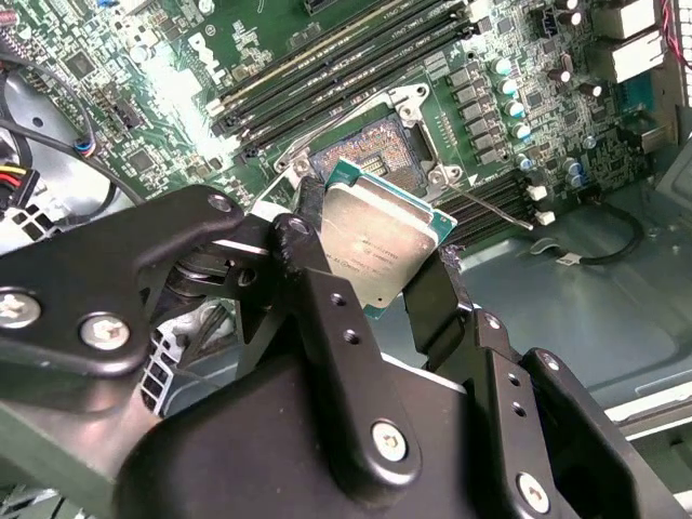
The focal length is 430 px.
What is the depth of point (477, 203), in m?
0.283
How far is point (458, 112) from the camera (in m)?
0.253
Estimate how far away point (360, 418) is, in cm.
6.3
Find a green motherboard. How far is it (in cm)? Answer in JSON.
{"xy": [234, 96], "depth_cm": 24.1}
